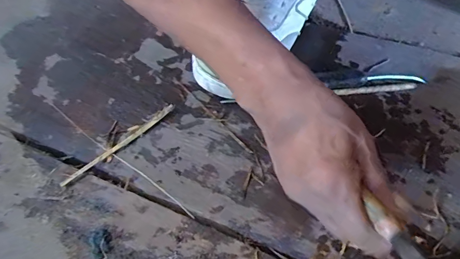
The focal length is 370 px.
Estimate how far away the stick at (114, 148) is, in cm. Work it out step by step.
Endpoints: (63, 186), (174, 105)
Actual span: about 12.8 cm
Span in the image = sqrt((174 - 63)^2 + (186 - 105)^2) = 137 px
Distance = focal length * actual span / span in the image = 370 * 12.8 / 137 = 34.6 cm
